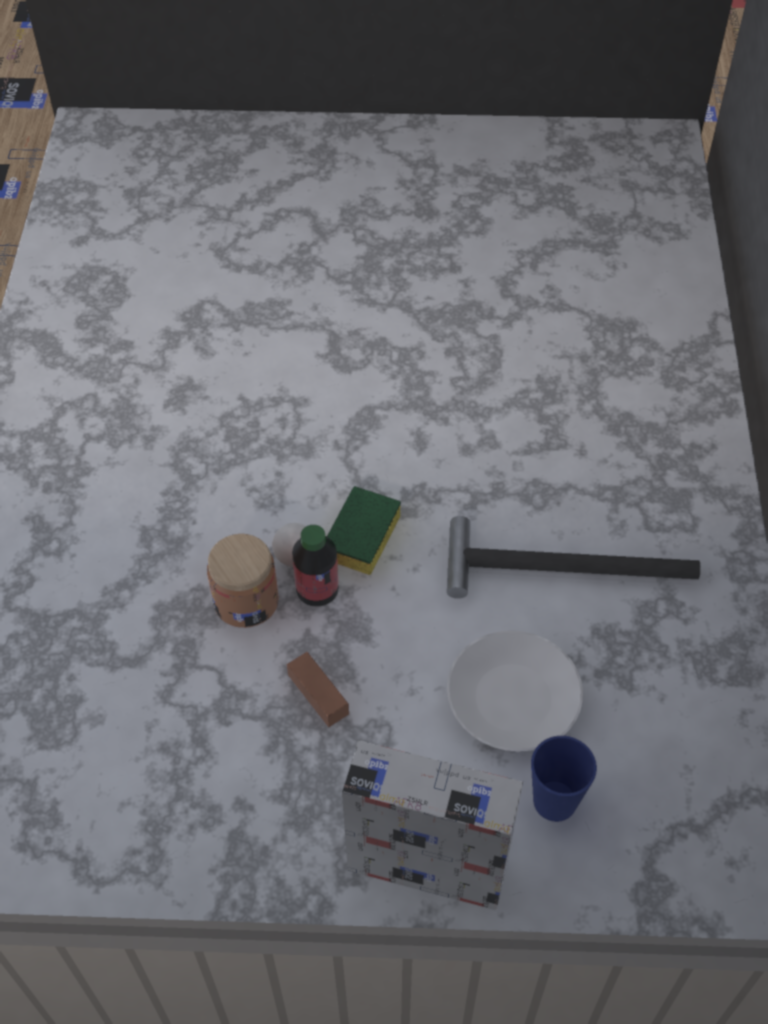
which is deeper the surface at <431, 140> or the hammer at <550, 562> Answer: the surface at <431, 140>
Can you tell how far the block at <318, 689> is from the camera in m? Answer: around 1.56 meters
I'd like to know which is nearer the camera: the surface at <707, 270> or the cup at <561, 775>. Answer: the cup at <561, 775>
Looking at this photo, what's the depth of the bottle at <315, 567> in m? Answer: around 1.59 meters
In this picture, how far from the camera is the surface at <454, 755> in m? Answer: around 1.54 meters
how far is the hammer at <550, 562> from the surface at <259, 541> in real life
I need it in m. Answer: around 0.37 meters
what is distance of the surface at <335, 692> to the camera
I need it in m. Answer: around 1.56 meters
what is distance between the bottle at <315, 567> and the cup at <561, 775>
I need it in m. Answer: around 0.38 meters
